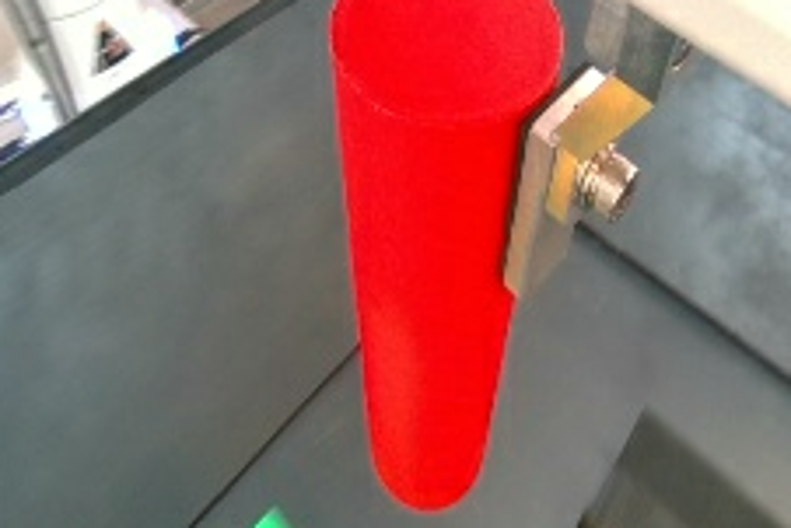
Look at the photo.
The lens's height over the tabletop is 394 mm.
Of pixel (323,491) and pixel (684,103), pixel (323,491) is lower.
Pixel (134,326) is 92 mm above the tabletop.
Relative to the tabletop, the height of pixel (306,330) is 34 mm.
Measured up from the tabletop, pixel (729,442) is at 0 mm.
